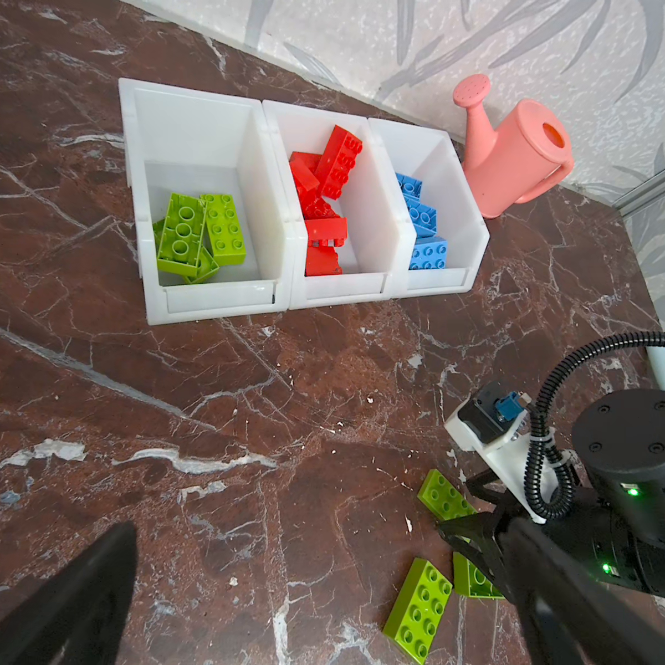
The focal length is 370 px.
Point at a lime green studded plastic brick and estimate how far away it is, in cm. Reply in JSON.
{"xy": [417, 613], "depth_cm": 30.9}
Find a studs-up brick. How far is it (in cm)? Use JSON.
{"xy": [342, 146], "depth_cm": 38.6}
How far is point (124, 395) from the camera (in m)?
0.295
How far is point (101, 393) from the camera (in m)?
0.289
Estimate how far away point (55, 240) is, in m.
0.314
